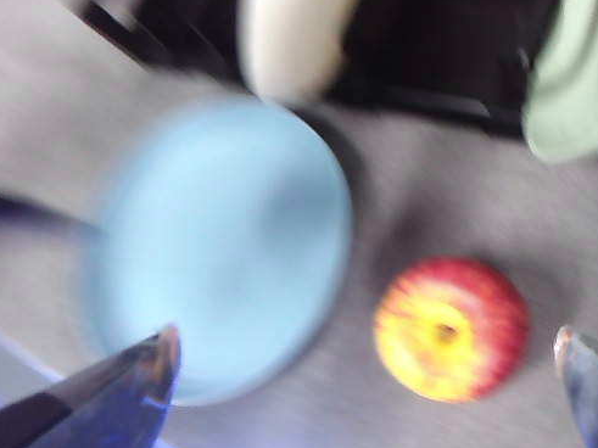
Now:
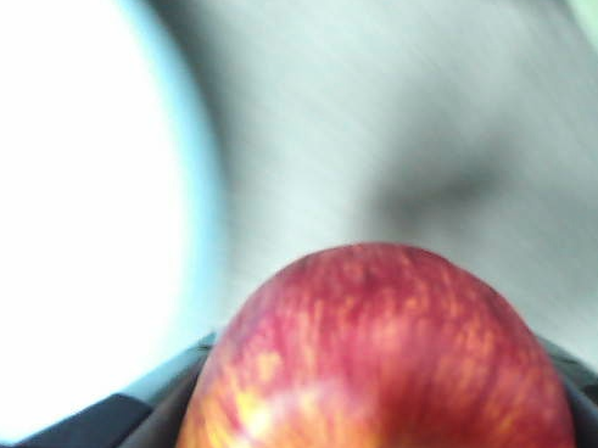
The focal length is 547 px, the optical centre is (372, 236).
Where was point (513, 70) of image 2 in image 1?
[507, 166]
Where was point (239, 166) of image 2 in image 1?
[363, 222]
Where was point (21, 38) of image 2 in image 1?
[262, 165]
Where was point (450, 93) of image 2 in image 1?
[474, 179]
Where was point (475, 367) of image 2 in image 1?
moved
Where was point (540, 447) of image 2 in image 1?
on the gripper
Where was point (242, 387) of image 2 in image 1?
moved
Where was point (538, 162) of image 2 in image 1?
[523, 211]
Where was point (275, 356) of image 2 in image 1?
moved
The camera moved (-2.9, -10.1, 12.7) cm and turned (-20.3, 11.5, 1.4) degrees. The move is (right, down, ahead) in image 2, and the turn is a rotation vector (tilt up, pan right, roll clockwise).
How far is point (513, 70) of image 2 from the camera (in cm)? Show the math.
In image 1: (507, 166)
Lens distortion: small
With the camera's turn undone = (507, 166) rotated by (20.3, -11.5, -1.4) degrees = (398, -47)
Disparity in y = -47 - 70 = -117 px
Pixels from centre = -47 - 236 = -283 px
Depth = (focal length · move down - pixels from centre · move ahead) / disparity = (547 · (-10.1) - (-283) · 12.7) / (-117) = (-5524.7 - (-3594.1)) / (-117) = -1930.6 / (-117) = 16.5 cm
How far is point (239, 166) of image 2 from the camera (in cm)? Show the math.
In image 1: (363, 222)
Lens distortion: small
With the camera's turn undone = (363, 222) rotated by (20.3, -11.5, -1.4) degrees = (242, 16)
Disparity in y = 16 - 166 = -150 px
Pixels from centre = 16 - 236 = -220 px
Depth = (focal length · move down - pixels from centre · move ahead) / disparity = (547 · (-10.1) - (-220) · 12.7) / (-150) = (-5524.7 - (-2794)) / (-150) = -2730.7 / (-150) = 18.2 cm
